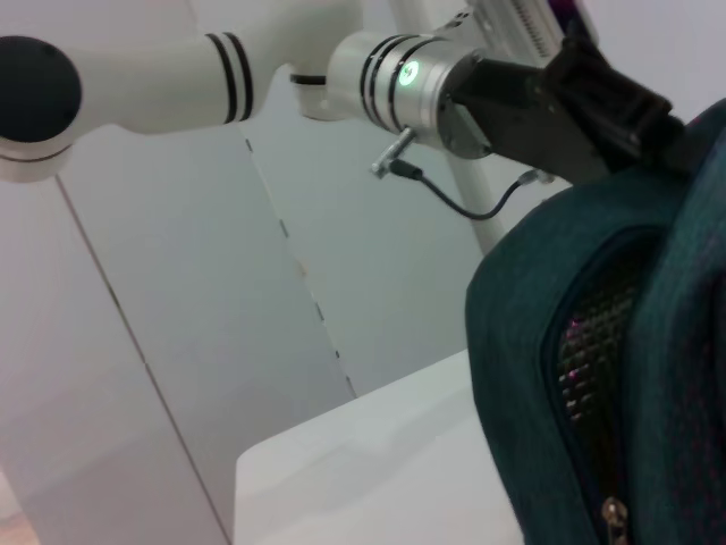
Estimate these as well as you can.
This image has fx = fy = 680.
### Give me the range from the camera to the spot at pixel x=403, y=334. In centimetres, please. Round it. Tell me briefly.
The spot at pixel x=403, y=334 sits 135 cm from the camera.

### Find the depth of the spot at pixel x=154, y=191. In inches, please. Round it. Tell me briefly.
The spot at pixel x=154, y=191 is at a depth of 50 in.

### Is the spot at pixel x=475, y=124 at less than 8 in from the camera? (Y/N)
N

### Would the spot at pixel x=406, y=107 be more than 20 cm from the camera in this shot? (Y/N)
Y

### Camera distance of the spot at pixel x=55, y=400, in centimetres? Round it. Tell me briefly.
Along the camera's viewing axis, the spot at pixel x=55, y=400 is 133 cm out.

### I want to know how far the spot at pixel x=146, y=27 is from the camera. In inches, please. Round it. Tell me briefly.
The spot at pixel x=146, y=27 sits 45 in from the camera.

